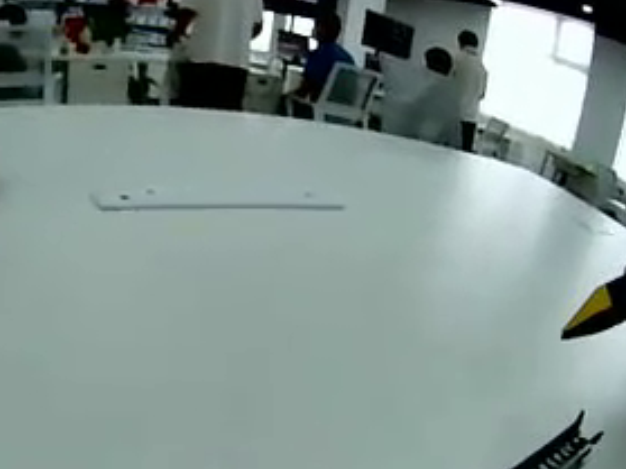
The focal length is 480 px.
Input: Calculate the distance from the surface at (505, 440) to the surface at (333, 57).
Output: about 3.012 metres
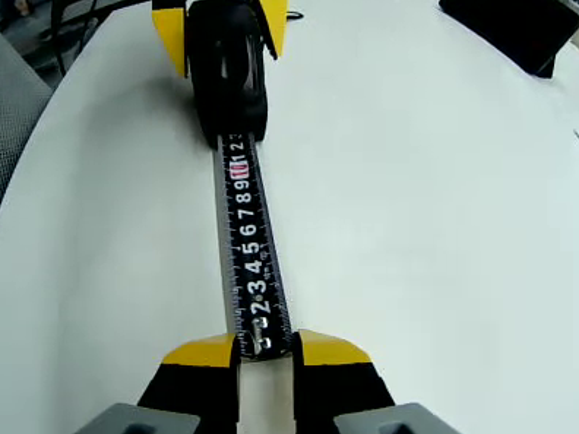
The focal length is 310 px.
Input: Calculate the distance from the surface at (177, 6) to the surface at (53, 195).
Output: about 0.153 metres
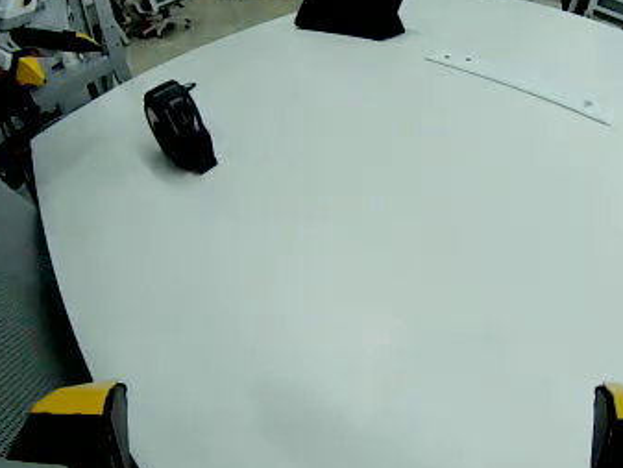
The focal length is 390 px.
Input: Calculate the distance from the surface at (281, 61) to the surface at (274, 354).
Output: about 0.511 metres
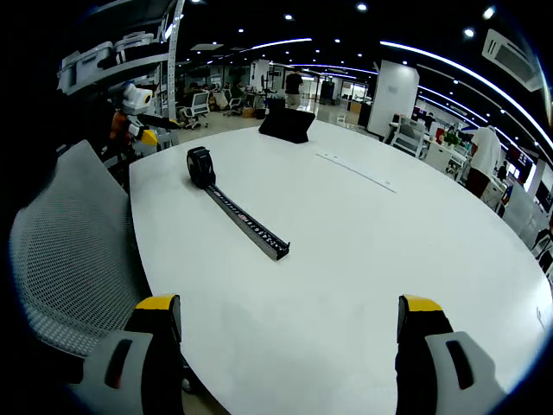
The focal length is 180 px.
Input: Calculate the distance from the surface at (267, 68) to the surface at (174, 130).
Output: about 5.991 metres
